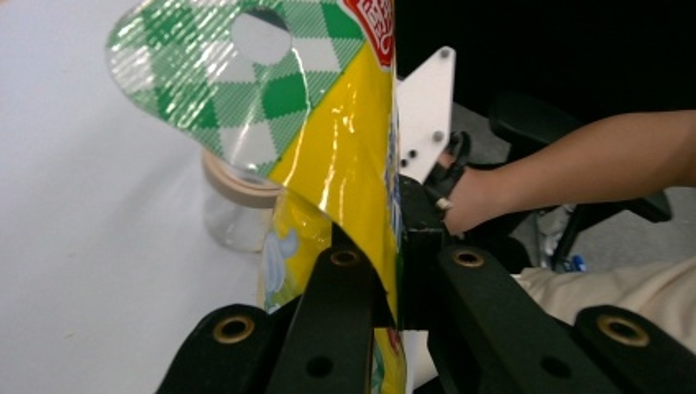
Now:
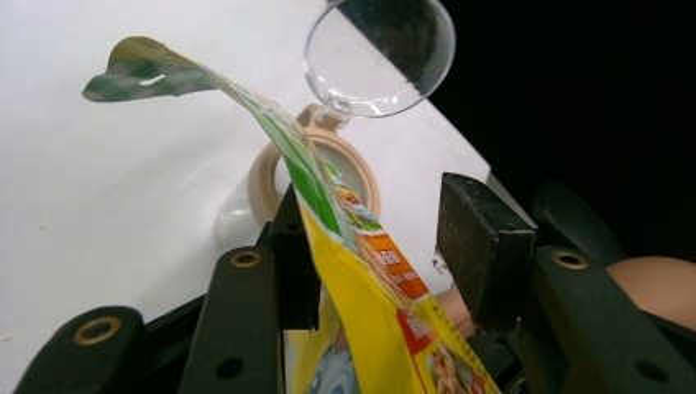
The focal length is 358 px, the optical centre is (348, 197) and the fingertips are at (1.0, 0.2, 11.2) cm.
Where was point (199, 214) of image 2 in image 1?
[189, 213]
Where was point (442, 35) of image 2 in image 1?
out of view
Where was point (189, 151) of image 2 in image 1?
[166, 170]
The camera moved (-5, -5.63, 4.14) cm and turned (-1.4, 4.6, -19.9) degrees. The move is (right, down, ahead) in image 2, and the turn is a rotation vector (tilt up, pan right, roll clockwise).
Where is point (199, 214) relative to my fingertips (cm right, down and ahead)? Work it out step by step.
Same point in image 1: (189, 213)
Lens distortion: small
With the camera's turn undone = (189, 213) rotated by (1.4, -4.6, 19.9) degrees = (159, 142)
Parallax in y = 142 - 214 = -72 px
Pixels from centre = 142 - 197 = -55 px
Depth = (focal length · move down - pixels from centre · move ahead) / parallax = (358 · (-5.63) - (-55) · 4.14) / (-72) = (-2015.54 - (-227.7)) / (-72) = -1787.84 / (-72) = 24.8 cm
Right of the camera = (x - centre x) · depth / focal length = (199 - 348) · 24.8 / 358 = -10.3 cm
Down from the camera = (y - centre y) · depth / focal length = (214 - 197) · 24.8 / 358 = 1.2 cm
Offset = (right, down, depth) - fingertips = (-10.3, 1.2, 24.8) - (1.0, 0.2, 11.2) = (-11.3, 1.0, 13.6) cm
Between the fingers? no
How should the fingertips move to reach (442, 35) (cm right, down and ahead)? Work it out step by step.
Same point in image 1: out of view, so can't triangulate
Depth ≈ 18.6 cm
Right of the camera = (x - centre x) · depth / focal length = (442 - 348) · 18.6 / 358 = 4.9 cm
Down from the camera = (y - centre y) · depth / focal length = (35 - 197) · 18.6 / 358 = -8.4 cm
Offset = (right, down, depth) - fingertips = (4.9, -8.4, 18.6) - (1.0, 0.2, 11.2) = (3.9, -8.6, 7.4) cm
Between the fingers? no
